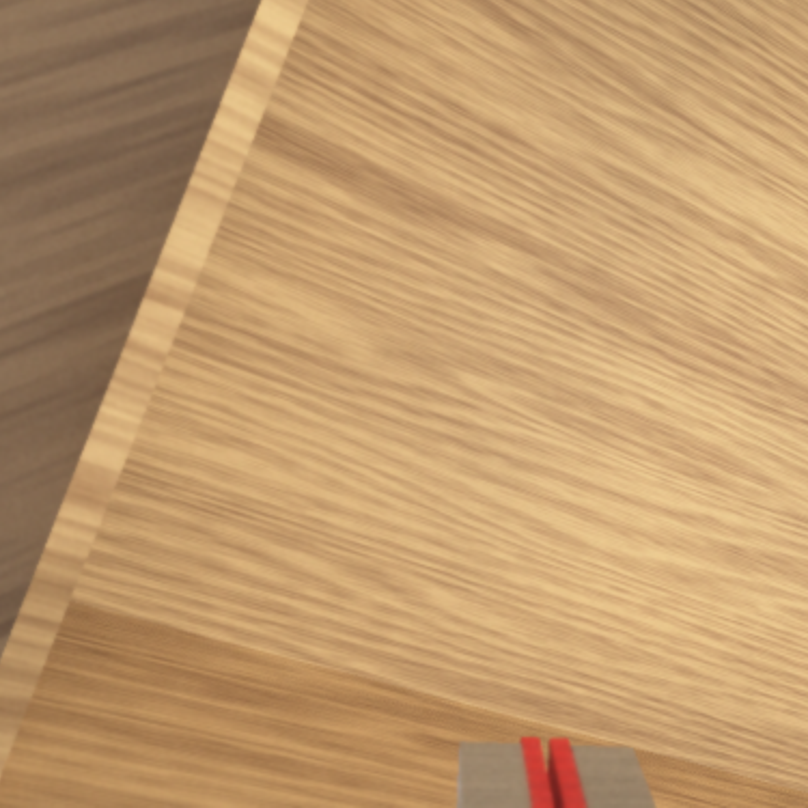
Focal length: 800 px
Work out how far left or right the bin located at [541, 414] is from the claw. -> 1.3 centimeters right
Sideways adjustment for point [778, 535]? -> 8.1 centimeters right
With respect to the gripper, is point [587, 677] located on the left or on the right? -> Right
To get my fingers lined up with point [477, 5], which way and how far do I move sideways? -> 0.4 centimeters left
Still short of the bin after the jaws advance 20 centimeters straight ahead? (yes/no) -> No
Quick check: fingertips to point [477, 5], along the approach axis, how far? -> Around 10.2 centimeters
